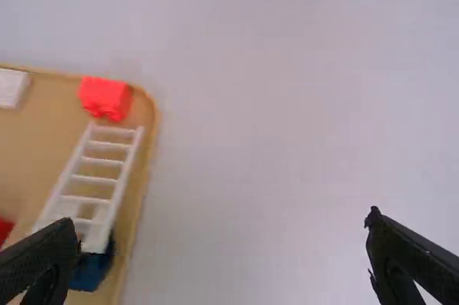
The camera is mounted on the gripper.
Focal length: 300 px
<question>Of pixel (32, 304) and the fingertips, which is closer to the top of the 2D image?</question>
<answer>the fingertips</answer>
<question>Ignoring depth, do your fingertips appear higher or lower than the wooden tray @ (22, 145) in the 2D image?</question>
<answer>lower</answer>
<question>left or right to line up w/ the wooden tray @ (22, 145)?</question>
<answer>left</answer>
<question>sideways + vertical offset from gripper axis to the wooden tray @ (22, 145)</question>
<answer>left: 0.163 meters, down: 0.048 meters</answer>
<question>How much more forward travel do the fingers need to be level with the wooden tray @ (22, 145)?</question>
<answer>0.138 meters</answer>
